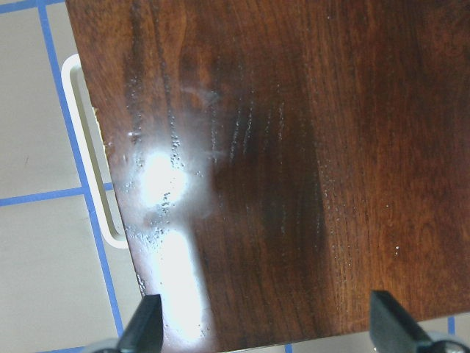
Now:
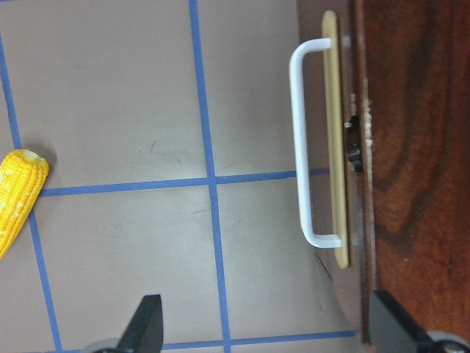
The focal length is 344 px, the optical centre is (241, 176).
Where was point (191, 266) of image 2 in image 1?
[83, 272]
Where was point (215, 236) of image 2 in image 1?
[100, 242]
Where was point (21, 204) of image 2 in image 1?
out of view
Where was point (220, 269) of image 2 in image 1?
[111, 273]
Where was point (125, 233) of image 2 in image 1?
[16, 245]
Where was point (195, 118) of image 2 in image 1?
[61, 131]
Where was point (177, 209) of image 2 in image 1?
[60, 219]
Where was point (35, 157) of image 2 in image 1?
out of view
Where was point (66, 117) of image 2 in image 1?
out of view
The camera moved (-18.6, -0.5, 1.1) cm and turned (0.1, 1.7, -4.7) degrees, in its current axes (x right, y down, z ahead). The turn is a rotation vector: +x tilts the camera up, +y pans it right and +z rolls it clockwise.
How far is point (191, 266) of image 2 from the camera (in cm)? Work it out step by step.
Match in image 1: (83, 272)
Lens distortion: small
Corrected for the turn = (83, 272) rotated by (-0.1, -1.7, 4.7) degrees = (63, 260)
Disparity in x = 63 − 191 = -128 px
Pixels from centre = 63 − 241 = -178 px
Depth = (focal length × move right − pixels from centre × move ahead) / disparity = (344 × (-18.6) − (-178) × 1.1) / (-128) = (-6398.4 − (-195.8)) / (-128) = -6202.6 / (-128) = 48.5 cm
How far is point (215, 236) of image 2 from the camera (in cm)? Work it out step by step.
Match in image 1: (100, 242)
Lens distortion: small
Corrected for the turn = (100, 242) rotated by (-0.1, -1.7, 4.7) degrees = (83, 231)
Disparity in x = 83 − 215 = -132 px
Pixels from centre = 83 − 241 = -158 px
Depth = (focal length × move right − pixels from centre × move ahead) / disparity = (344 × (-18.6) − (-158) × 1.1) / (-132) = (-6398.4 − (-173.8)) / (-132) = -6224.6 / (-132) = 47.2 cm
